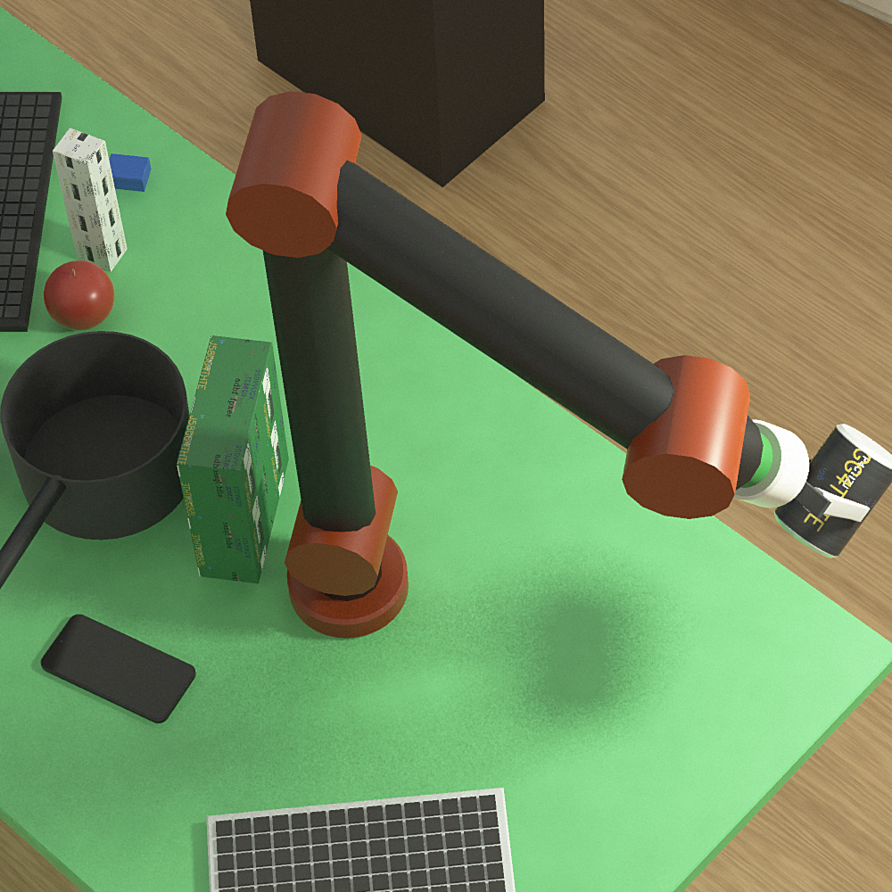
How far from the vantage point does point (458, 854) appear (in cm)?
274.1

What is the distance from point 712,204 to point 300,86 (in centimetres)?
71.3

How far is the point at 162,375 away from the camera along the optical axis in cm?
302.3

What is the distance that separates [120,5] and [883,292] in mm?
1389

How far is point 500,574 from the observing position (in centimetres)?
294.7

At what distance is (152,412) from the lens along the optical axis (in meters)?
3.080

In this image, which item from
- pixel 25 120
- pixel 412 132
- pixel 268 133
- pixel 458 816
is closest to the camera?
pixel 268 133

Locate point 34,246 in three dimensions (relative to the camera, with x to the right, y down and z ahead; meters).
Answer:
(-0.479, -0.232, 3.209)

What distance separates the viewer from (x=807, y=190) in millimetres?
4391

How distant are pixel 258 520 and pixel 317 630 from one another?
13.2 centimetres

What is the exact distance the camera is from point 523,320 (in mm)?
2359

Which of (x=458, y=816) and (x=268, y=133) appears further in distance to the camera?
(x=458, y=816)

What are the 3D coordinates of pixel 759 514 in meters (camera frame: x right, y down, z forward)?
(0.459, 0.100, 4.043)

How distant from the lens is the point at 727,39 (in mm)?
4583

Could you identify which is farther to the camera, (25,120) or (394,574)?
(25,120)

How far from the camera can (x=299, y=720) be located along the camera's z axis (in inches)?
112.35

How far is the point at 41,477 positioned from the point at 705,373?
84.4 cm
